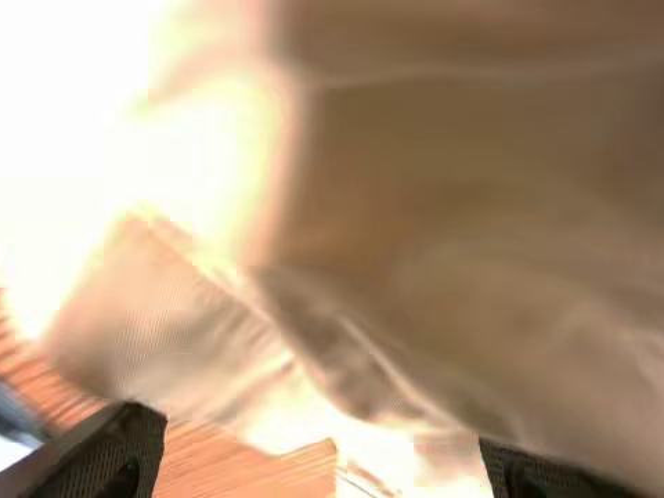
Query: the beige garment located at 506,208 vs the surface at 296,462, which is further away
A) the beige garment located at 506,208
B) the surface at 296,462
Result: B)
Query: The beige garment located at 506,208 is how far from the surface at 292,83?
A) 162 mm
B) 99 mm
C) 60 mm
D) 37 mm
Result: C)
Query: Estimate the distance from the camera to the surface at 293,177.
A) 197 mm
B) 621 mm
C) 350 mm
D) 111 mm
Result: D)
Query: how far away is the surface at 249,197 from the camera in this shot
A) 34 mm
B) 63 mm
C) 115 mm
D) 209 mm
Result: C)
Query: What depth does the camera see the surface at 300,31 at?
A) 189 mm
B) 95 mm
Result: B)
Query: i need the depth for the surface at 486,80
A) 100 mm
B) 29 mm
C) 53 mm
D) 187 mm
Result: A)
Query: Could you tell me how far apart the surface at 300,31 and the surface at 296,462 really are?
A) 298 mm
B) 149 mm
Result: B)
Query: depth of the surface at 295,165
A) 63 mm
B) 110 mm
C) 36 mm
Result: B)
